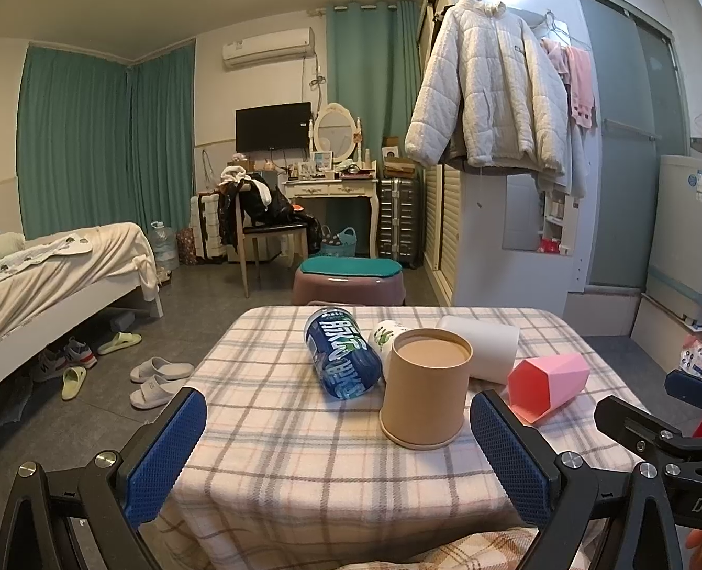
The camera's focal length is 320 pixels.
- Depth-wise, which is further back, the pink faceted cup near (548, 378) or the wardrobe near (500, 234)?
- the wardrobe
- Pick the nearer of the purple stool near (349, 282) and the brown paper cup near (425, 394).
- the brown paper cup
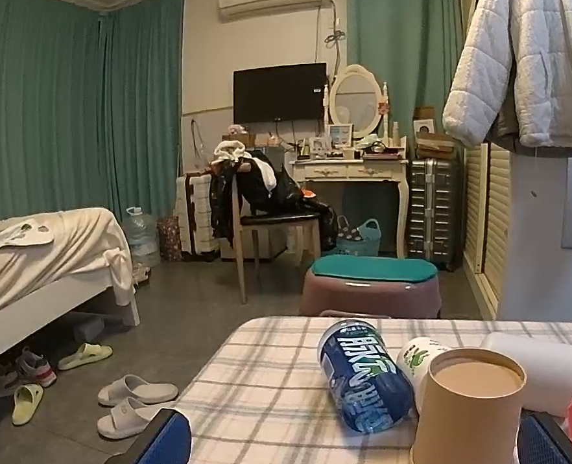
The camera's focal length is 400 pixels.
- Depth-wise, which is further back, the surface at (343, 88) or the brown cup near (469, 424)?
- the surface at (343, 88)
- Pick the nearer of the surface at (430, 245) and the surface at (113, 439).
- the surface at (113, 439)
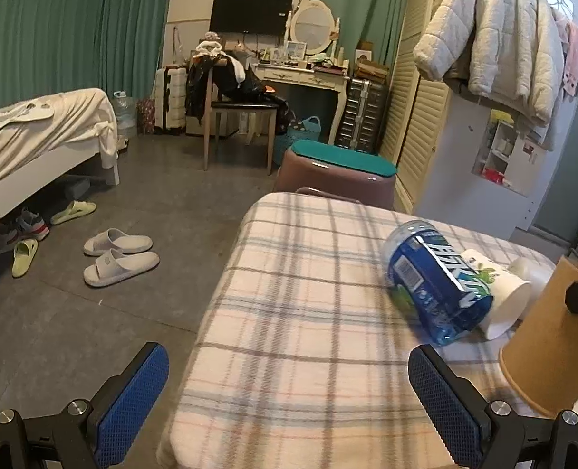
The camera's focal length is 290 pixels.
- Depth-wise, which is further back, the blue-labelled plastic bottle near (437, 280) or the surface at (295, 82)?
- the surface at (295, 82)
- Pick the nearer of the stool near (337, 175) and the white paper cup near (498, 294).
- the white paper cup
